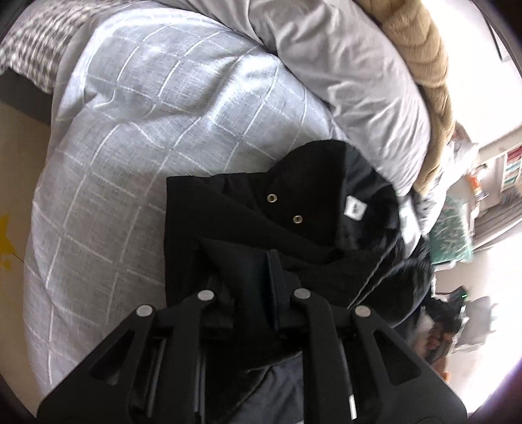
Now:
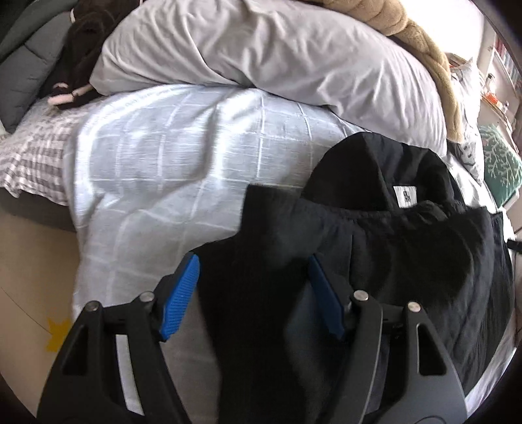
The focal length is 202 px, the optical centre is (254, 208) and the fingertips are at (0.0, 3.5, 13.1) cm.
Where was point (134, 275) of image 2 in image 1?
[106, 184]
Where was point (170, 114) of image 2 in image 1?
[193, 45]
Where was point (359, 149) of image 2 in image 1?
[337, 155]
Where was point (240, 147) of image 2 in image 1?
[241, 103]
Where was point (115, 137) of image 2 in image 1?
[131, 43]
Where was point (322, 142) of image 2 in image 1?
[309, 132]
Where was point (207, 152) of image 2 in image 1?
[213, 94]
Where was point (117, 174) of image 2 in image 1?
[118, 79]
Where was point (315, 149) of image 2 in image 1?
[301, 135]
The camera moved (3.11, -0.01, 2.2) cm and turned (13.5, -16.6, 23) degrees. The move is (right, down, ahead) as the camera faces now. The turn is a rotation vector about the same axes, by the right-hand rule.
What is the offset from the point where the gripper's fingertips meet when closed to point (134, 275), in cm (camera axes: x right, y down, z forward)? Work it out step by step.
In image 1: (106, 184)
Lens distortion: too large to triangulate
Estimated depth ≈ 15.8 cm
Right of the camera ≈ -11.4 cm
Down from the camera ≈ 6.3 cm
Offset = (right, down, depth) − fingertips = (-11.4, 6.3, 15.8) − (0.0, 3.5, 13.1) = (-11.4, 2.8, 2.7) cm
Would closing now pinch that exact spot? no
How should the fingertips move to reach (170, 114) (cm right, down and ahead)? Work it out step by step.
In image 1: (193, 45)
Lens distortion: too large to triangulate
Estimated depth ≈ 24.9 cm
Right of the camera ≈ -12.1 cm
Down from the camera ≈ -13.4 cm
Offset = (right, down, depth) − fingertips = (-12.1, -13.4, 24.9) − (0.0, 3.5, 13.1) = (-12.1, -16.9, 11.8) cm
Would closing now pinch that exact spot? no
